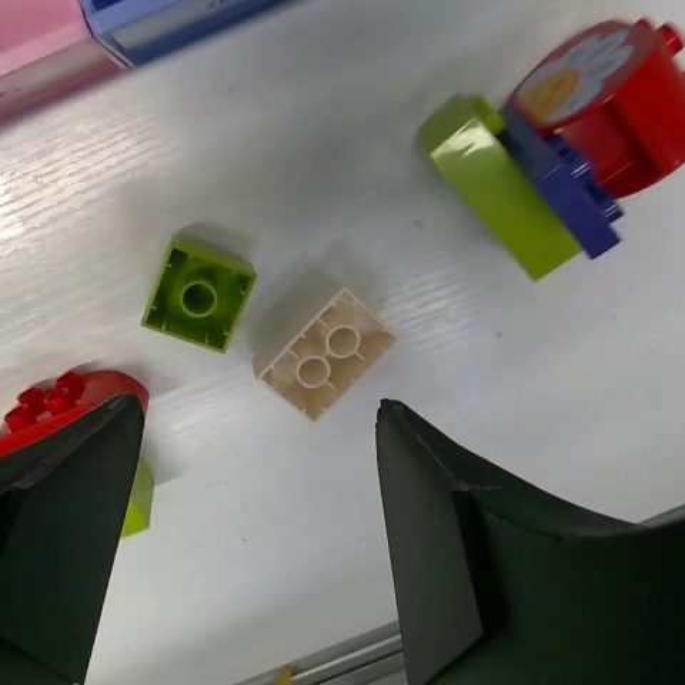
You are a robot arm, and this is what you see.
Counting the lime green brick at <460, 141> and the square green brick at <203, 288>, how many lie further right in the image than the square green brick at <203, 288>: one or none?
[A] none [B] one
[B] one
If you ran np.flipud on the photo, which side would the square green brick at <203, 288> appear on, left or right?
[A] right [B] left
[B] left
If you ran np.fliplr on the photo, which side would the lime green brick at <460, 141> appear on, left or right?
[A] right [B] left
[B] left
